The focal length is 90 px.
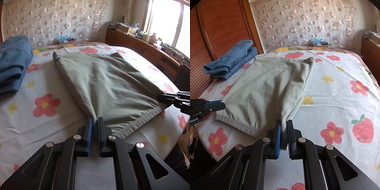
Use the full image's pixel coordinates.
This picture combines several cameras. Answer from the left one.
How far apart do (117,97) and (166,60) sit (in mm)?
1308

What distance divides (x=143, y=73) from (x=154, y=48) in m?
1.207

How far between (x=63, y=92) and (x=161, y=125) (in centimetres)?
20.7

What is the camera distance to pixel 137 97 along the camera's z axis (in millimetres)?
168

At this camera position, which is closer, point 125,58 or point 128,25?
point 125,58

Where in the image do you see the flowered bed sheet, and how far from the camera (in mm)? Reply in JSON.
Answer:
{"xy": [39, 117], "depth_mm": 124}

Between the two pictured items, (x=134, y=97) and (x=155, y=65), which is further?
(x=155, y=65)

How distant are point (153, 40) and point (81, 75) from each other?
1.681 m

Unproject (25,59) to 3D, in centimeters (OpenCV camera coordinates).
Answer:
(-15.4, -8.0, 14.3)

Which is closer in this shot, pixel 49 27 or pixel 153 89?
pixel 153 89

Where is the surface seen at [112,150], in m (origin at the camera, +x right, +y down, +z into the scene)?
(0.014, 0.045, 0.062)

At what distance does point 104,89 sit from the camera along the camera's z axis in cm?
16.8

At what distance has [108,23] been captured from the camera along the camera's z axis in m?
1.663

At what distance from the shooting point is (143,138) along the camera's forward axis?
0.390 feet

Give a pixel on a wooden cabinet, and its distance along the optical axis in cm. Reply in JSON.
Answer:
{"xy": [141, 45], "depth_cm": 117.2}

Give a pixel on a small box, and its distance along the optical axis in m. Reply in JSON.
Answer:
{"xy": [66, 41], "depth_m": 1.494}

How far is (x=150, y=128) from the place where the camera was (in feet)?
0.431

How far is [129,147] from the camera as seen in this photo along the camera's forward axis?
0.211 ft

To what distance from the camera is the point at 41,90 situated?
6.43 inches

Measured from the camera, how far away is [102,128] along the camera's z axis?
9.1 cm
